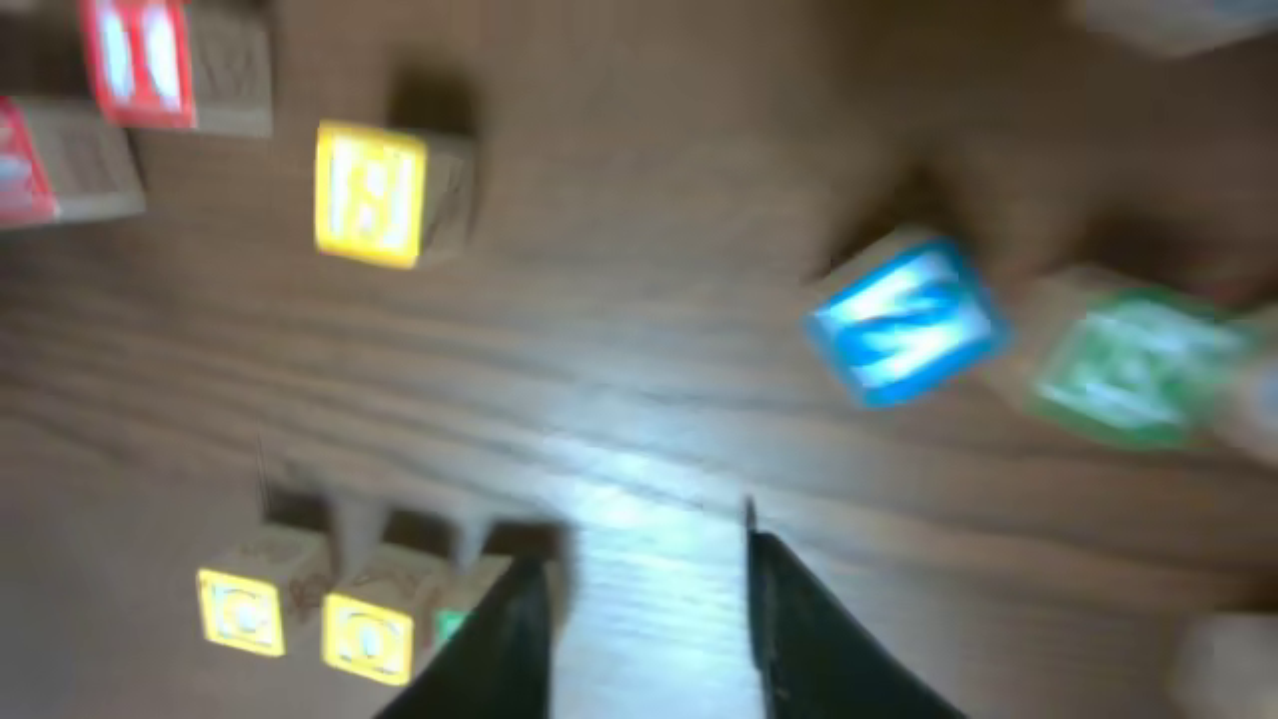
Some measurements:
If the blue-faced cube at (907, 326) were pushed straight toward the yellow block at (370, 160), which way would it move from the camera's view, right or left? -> left
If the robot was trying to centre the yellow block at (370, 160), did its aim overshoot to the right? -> yes
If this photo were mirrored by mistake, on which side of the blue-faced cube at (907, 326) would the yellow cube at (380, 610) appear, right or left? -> right
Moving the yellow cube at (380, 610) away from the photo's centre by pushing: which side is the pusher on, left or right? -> right
